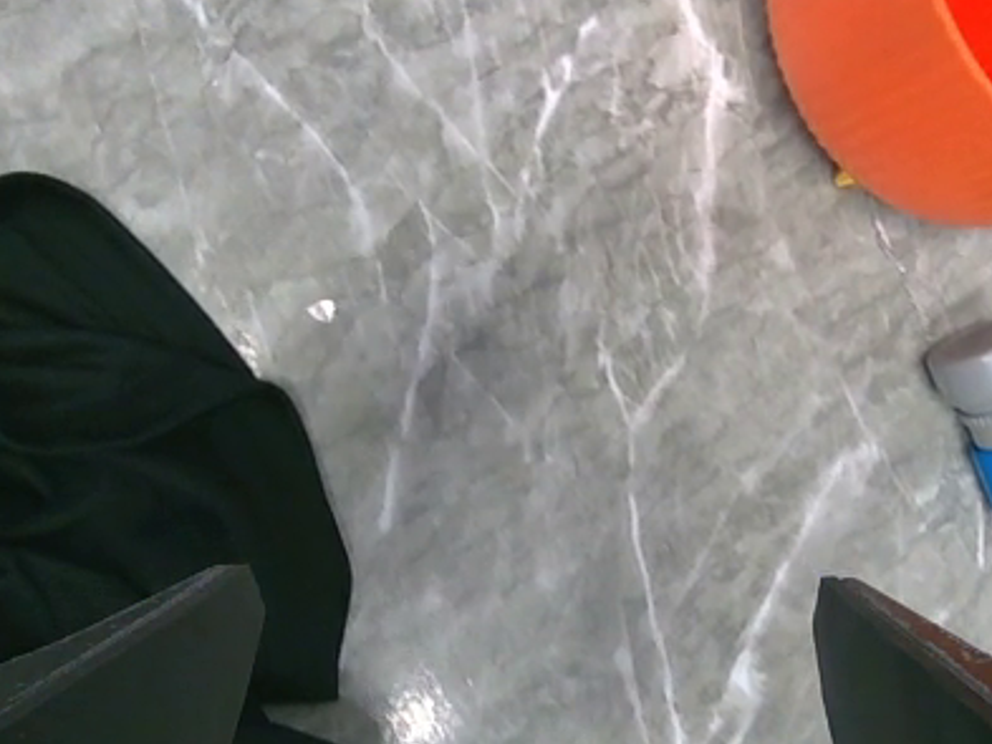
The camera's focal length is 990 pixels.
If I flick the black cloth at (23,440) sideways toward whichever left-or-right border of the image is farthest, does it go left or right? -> right
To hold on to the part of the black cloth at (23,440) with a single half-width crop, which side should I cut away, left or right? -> right
